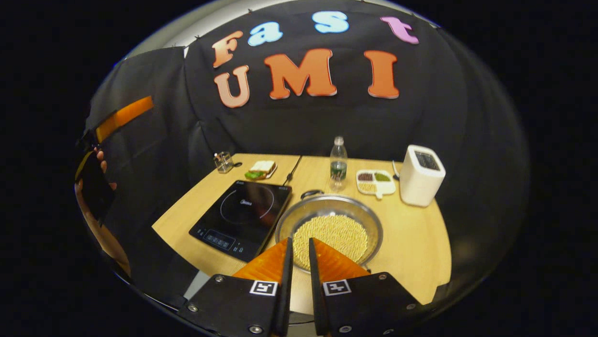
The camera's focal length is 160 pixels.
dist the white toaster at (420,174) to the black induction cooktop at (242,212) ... 54.8 centimeters.
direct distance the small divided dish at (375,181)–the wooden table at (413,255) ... 36.0 centimeters.
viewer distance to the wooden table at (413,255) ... 25.1 centimeters.
